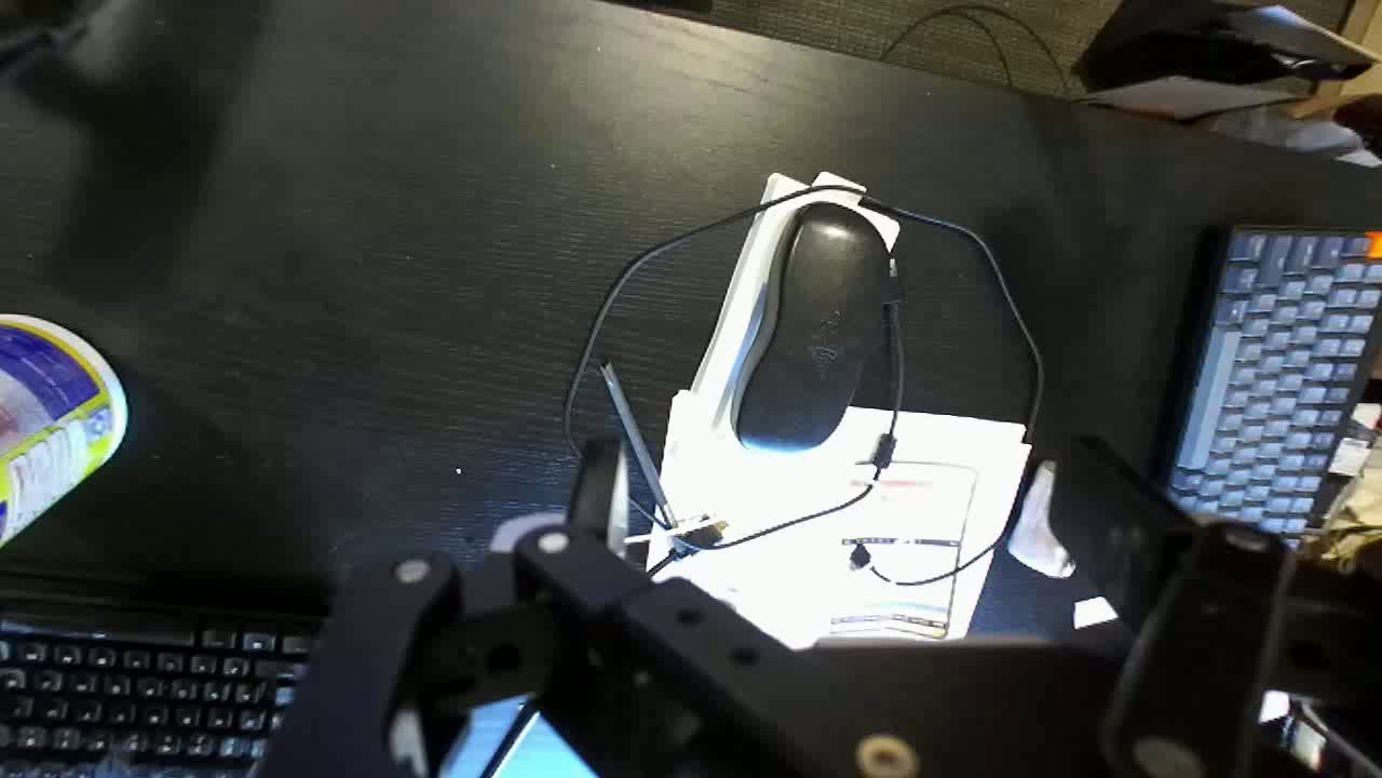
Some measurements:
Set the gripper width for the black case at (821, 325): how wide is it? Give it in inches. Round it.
Best guess: 3 in.
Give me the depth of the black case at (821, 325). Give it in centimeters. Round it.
The camera is 50 cm from the black case at (821, 325).
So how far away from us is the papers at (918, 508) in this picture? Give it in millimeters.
Depth: 619 mm.
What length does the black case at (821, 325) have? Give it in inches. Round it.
About 6 in.
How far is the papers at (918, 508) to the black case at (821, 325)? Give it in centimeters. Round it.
roughly 20 cm
